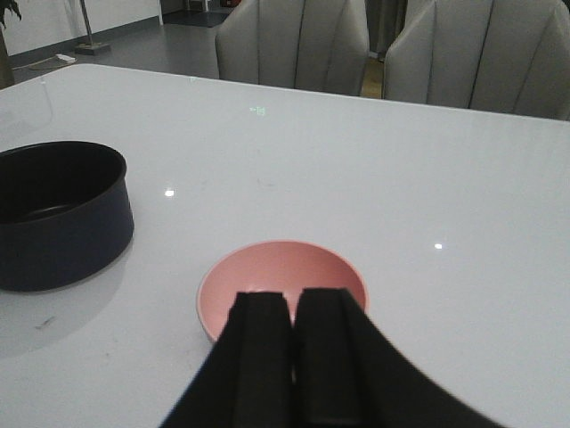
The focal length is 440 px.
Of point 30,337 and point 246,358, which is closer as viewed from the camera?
point 246,358

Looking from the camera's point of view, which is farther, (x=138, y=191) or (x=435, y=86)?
(x=435, y=86)

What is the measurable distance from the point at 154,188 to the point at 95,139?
0.211m

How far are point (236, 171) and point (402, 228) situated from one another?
251mm

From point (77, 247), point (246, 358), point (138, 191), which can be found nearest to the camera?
point (246, 358)

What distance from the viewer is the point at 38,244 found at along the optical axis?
396 mm

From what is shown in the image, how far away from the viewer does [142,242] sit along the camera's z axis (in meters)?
0.494

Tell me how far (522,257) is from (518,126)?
38.4 centimetres

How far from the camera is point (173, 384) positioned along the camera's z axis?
13.57 inches

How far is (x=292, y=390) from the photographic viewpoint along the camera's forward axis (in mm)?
82

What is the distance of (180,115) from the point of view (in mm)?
819

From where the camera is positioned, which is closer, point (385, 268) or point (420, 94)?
point (385, 268)

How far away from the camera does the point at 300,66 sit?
139.3 cm

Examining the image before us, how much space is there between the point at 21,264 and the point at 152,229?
0.468 feet

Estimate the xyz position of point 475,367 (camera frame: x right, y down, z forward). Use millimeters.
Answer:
(156, 133, 358)

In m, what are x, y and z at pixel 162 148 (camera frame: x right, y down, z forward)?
(-0.191, -0.088, 0.699)

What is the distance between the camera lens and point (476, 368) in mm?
357

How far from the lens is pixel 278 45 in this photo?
1380 mm

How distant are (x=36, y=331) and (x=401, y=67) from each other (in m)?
1.055

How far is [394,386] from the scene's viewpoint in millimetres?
75

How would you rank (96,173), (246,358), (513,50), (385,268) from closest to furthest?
(246,358) < (385,268) < (96,173) < (513,50)

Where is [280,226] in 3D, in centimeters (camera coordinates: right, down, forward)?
(-0.2, 2.7, 52.2)

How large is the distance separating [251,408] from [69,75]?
1.102 meters
